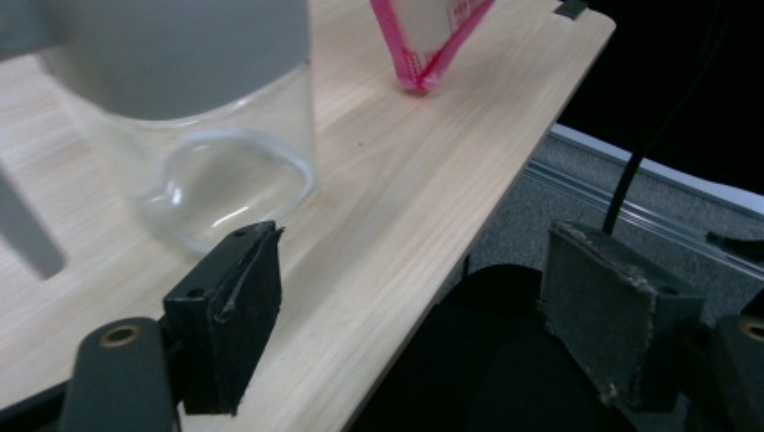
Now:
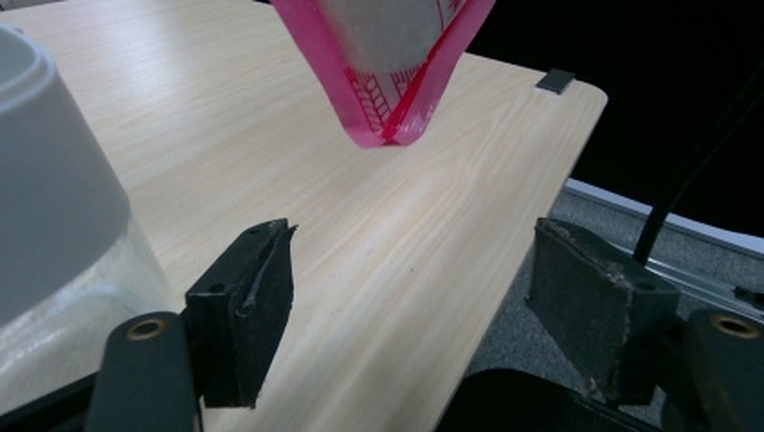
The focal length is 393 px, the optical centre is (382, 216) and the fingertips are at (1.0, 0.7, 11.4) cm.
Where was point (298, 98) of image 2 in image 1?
[349, 9]
